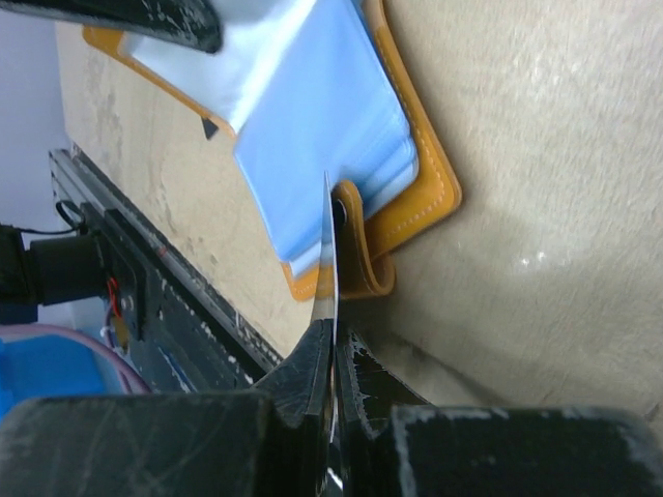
Is the camera more than 4.1 inches away from the surface at (x=240, y=121)?

Yep.

i need the depth for the surface at (x=626, y=279)
Answer in inches. Tell me briefly.

Roughly 3.9 inches.

What's nearer the camera in this picture, the surface at (x=28, y=30) or the surface at (x=547, y=278)? Answer in a sentence.

The surface at (x=547, y=278) is the nearer one.

